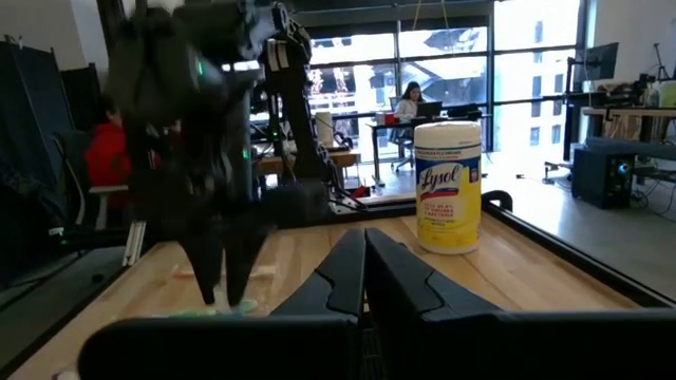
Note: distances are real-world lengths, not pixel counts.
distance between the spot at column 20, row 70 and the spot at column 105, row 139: 1.57 meters
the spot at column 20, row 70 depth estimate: 2.71 meters
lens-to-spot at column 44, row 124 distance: 2.90 meters
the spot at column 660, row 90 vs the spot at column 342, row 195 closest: the spot at column 342, row 195
